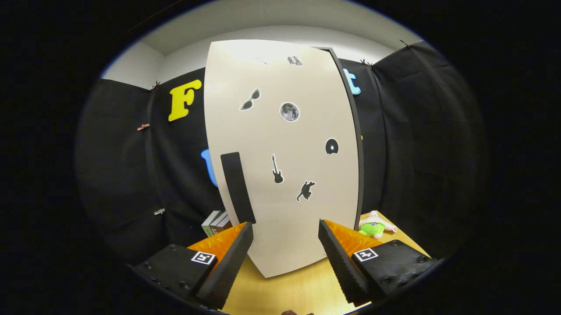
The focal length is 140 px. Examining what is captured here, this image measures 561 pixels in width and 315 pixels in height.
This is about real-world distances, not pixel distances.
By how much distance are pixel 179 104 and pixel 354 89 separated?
4.130 ft

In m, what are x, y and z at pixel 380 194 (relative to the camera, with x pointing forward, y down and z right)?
(1.126, 0.338, 0.914)

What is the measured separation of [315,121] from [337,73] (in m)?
0.207

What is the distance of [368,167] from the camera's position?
1049 mm

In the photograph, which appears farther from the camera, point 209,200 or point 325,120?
point 209,200

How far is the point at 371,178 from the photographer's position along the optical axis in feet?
3.527

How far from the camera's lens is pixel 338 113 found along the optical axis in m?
0.321

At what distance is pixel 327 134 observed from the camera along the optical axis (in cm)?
31.5

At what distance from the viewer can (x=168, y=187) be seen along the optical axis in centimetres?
69.0

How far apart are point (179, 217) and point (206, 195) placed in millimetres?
336

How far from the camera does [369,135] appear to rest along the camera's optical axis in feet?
3.253

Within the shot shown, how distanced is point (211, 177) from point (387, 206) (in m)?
1.503

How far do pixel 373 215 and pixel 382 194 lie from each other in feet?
1.865

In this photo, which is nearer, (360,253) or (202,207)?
(360,253)

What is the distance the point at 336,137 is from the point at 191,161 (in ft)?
2.535

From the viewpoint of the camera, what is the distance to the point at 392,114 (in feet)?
2.846

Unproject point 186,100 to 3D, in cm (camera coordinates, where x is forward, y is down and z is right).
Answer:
(65.1, -44.1, -60.2)

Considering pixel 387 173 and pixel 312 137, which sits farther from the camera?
pixel 387 173

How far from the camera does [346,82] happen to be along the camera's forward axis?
12.78 inches

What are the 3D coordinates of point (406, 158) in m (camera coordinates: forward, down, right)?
(0.821, -0.045, 0.957)

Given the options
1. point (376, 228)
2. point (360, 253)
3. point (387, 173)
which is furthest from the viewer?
point (387, 173)

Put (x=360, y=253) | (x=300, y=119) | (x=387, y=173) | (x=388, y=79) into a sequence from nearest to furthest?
(x=360, y=253) → (x=300, y=119) → (x=388, y=79) → (x=387, y=173)

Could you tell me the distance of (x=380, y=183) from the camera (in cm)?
109.5
